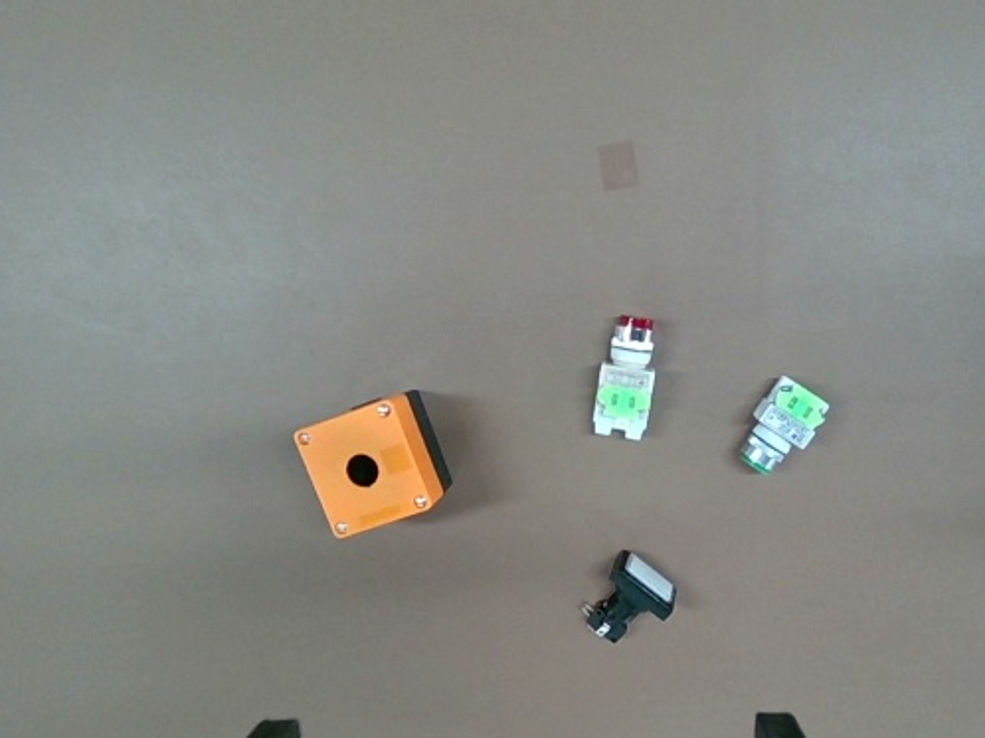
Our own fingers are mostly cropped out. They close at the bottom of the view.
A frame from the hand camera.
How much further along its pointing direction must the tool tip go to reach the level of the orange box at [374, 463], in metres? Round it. 0.35 m
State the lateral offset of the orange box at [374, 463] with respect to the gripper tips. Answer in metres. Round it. 0.13 m left
